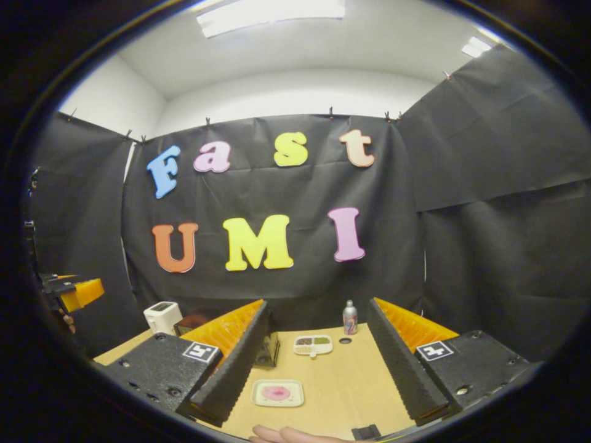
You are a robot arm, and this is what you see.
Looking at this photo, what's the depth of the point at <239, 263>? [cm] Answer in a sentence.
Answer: It's about 103.2 centimeters away.
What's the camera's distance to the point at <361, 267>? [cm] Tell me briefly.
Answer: Estimated at 105.6 centimeters.
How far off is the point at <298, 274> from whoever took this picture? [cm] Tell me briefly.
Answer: Maybe 103.4 centimeters.
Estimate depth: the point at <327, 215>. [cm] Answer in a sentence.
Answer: It's 108.7 centimeters away.
